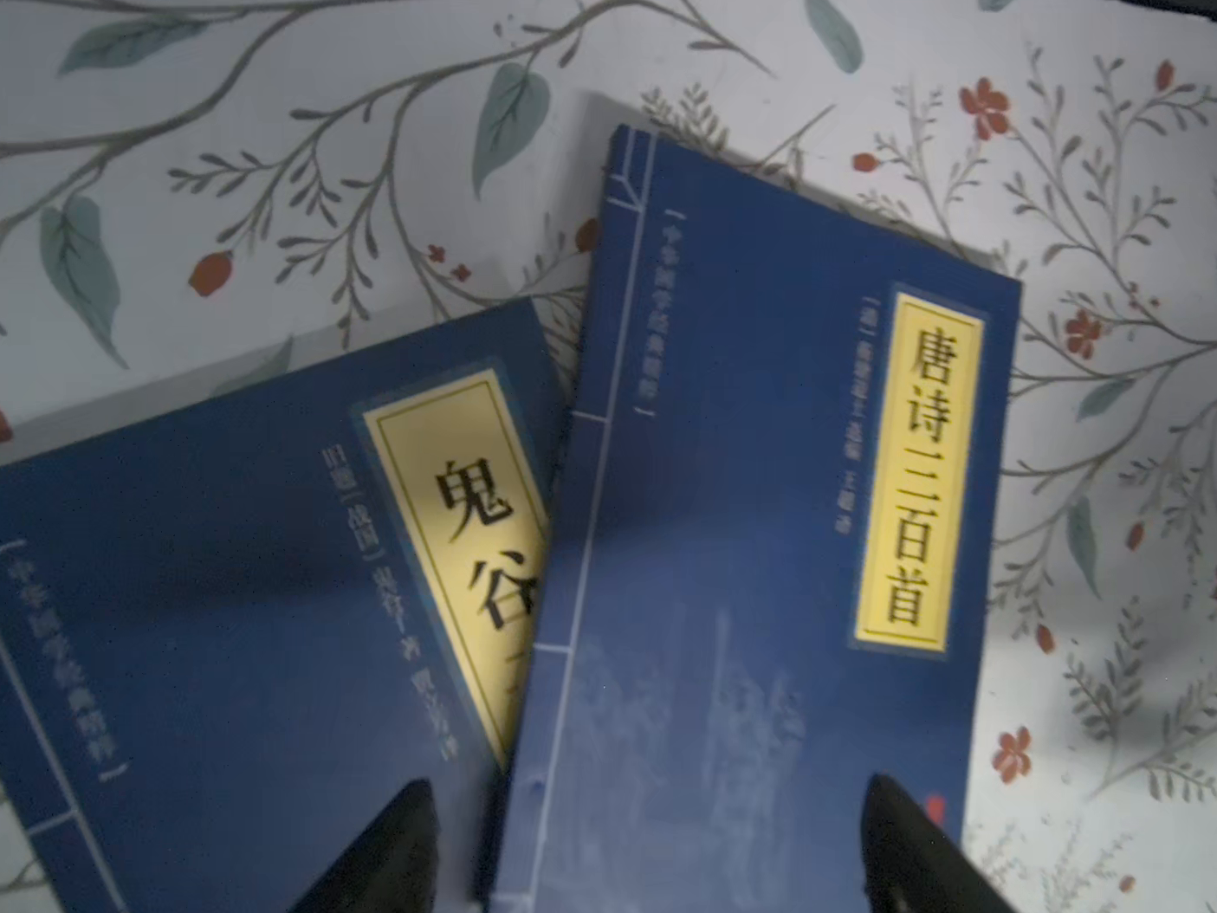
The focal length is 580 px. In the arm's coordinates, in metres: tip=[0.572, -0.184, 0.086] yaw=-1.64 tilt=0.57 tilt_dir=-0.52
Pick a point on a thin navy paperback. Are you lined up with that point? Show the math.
Thin navy paperback: pixel (758, 544)
Where the gripper would land: (599, 720)
Offset right in the picture ≈ 0.042 m
Offset up in the picture ≈ 0.036 m
Picture right, in the arm's axes = (cos(yaw), sin(yaw)) = (cos(-1.64), sin(-1.64)) = (-0.069, -0.998)
Picture up, in the arm's axes = (-sin(yaw), cos(yaw)) = (0.998, -0.069)
Move = offset right × picture right + offset up × picture up = 0.042 × (-0.069, -0.998) + 0.036 × (0.998, -0.069) = (0.033, -0.044) m
Target = tip + move = (0.572, -0.184) + (0.033, -0.044) = (0.605, -0.228) m
Length of the move = √(0.033² + (-0.044)²) = 0.055 m
Lined up (within 0.02 m)? 0.055 ≥ 0.02, so no
